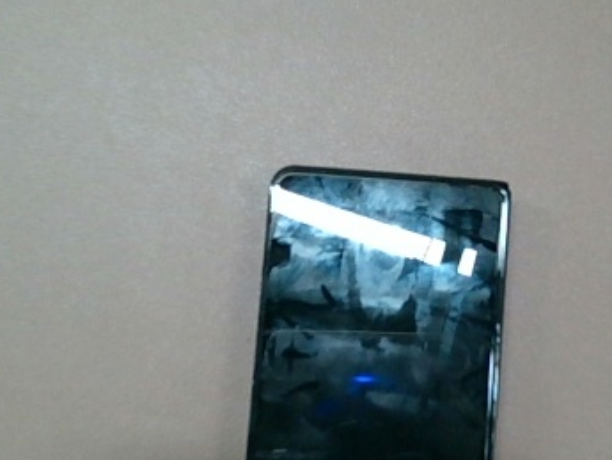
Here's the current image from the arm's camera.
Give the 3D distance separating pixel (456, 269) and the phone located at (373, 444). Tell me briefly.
Somewhere around 5.5 centimetres.

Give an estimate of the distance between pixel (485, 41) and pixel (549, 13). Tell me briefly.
Roughly 2.2 centimetres in a straight line.

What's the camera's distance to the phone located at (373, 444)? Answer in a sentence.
I'd say 18.6 centimetres.

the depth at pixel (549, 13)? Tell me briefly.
Approximately 21.6 centimetres.

